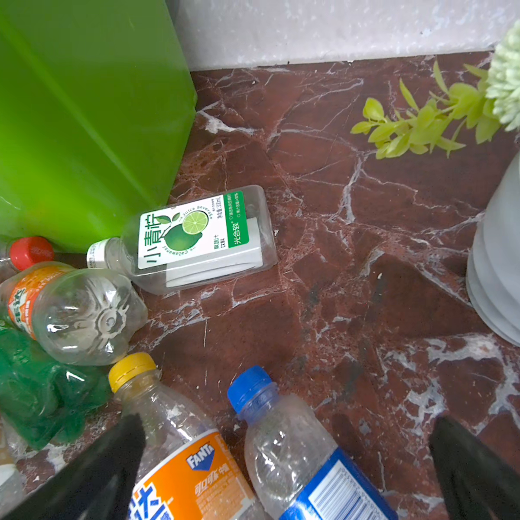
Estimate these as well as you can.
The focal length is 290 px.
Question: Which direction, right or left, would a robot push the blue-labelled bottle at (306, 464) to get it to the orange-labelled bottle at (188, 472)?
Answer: left

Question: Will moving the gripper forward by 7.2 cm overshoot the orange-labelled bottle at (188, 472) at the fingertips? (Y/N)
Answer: Y

